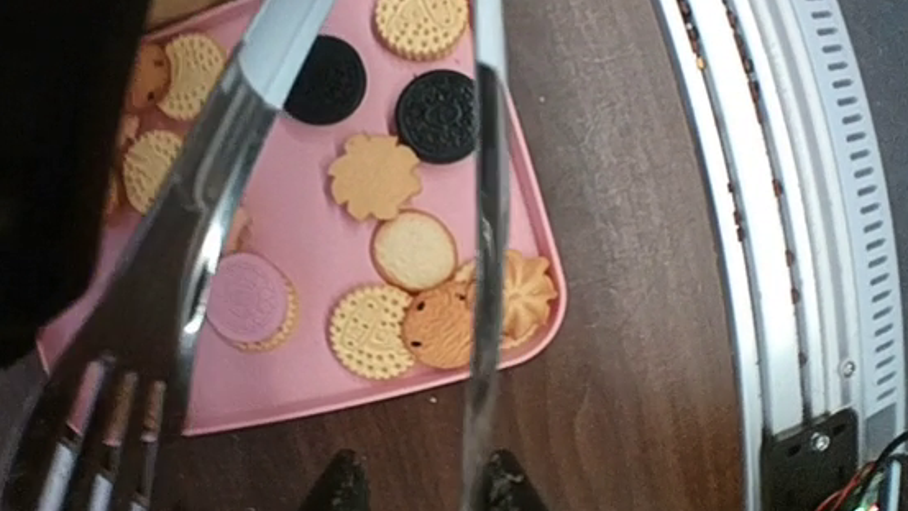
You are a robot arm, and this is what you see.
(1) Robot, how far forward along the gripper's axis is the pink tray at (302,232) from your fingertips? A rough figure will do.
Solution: 7 in
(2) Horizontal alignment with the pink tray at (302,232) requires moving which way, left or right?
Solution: left
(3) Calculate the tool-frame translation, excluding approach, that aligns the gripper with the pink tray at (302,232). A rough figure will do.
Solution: 2 in left, then 2 in down
